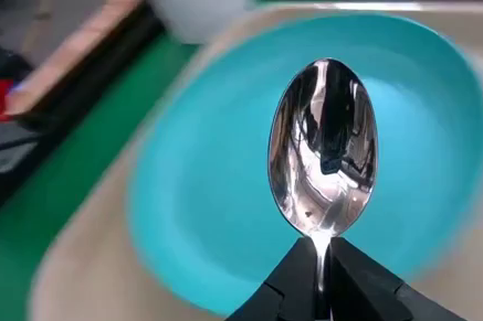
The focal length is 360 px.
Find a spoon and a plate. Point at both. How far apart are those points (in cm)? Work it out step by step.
Spoon: at (324, 149), depth ≈ 11.1 cm
Plate: at (198, 188), depth ≈ 26.2 cm
Difference in the image plane ≈ 8.0 cm
Depth difference = 26.2 − 11.1 = 15.1 cm
Total distance = √(difference in the image plane² + depth difference²) = √(8.0² + 15.1²) = 17.1 cm
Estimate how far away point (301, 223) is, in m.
0.11
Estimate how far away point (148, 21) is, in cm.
44.8
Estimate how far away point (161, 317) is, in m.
0.23
